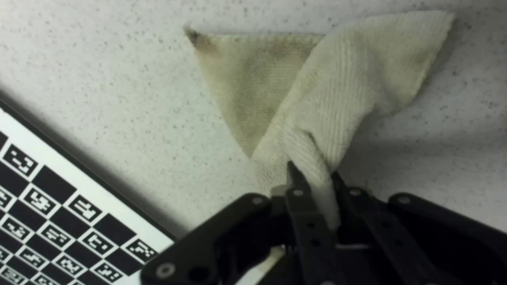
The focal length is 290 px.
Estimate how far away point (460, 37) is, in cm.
15.0
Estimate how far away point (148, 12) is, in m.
0.17
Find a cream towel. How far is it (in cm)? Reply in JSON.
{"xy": [336, 90], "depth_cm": 15.0}
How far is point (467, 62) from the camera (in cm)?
15.6
